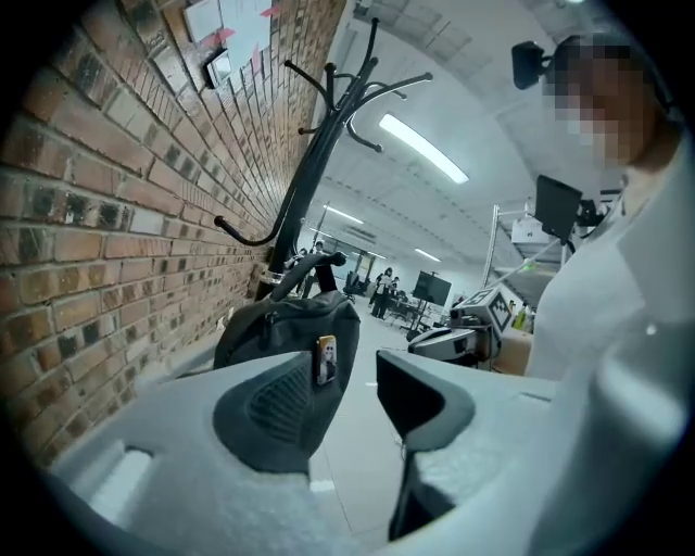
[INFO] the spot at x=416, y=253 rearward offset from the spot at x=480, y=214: 1.97 meters
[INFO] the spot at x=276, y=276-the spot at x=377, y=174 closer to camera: the spot at x=276, y=276
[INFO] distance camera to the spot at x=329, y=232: 4.38 meters
